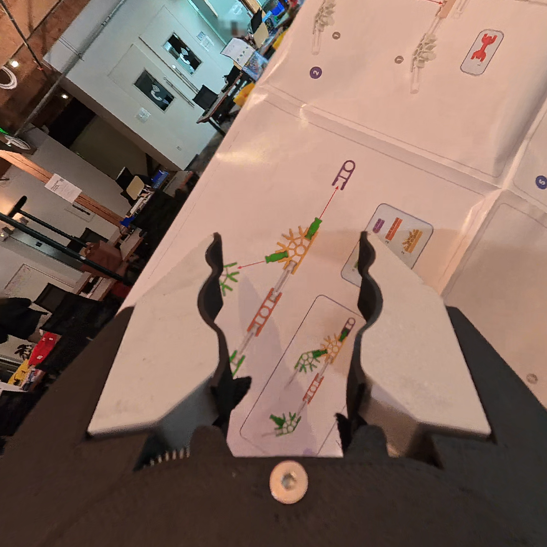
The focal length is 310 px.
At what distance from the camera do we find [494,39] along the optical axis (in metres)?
0.164

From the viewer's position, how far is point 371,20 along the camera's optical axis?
178 millimetres

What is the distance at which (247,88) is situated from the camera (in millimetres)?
3737

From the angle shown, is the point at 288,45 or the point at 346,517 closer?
the point at 346,517

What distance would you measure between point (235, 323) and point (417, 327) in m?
0.103

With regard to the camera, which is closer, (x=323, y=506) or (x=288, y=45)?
(x=323, y=506)

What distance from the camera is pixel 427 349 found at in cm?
7.5

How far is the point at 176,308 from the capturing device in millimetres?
91

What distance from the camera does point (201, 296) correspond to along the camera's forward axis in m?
0.096

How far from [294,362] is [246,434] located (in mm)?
42

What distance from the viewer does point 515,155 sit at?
0.154 m

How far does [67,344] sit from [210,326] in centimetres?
264.1

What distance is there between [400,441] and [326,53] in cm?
20.4

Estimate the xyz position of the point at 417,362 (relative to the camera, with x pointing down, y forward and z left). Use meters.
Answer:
(0.021, 0.072, -0.035)

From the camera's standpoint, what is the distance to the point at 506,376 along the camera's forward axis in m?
0.068

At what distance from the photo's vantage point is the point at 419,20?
0.172 meters

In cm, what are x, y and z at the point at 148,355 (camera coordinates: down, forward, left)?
(2.0, 7.8, 3.0)

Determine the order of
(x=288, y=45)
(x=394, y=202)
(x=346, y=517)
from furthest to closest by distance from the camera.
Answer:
(x=288, y=45)
(x=394, y=202)
(x=346, y=517)

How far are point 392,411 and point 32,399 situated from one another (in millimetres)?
4169

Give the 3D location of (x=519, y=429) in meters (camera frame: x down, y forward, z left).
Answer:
(0.030, 0.058, -0.048)

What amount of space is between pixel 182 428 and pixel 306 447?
0.337ft

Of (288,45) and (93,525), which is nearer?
(93,525)

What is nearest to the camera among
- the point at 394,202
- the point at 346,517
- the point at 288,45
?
the point at 346,517
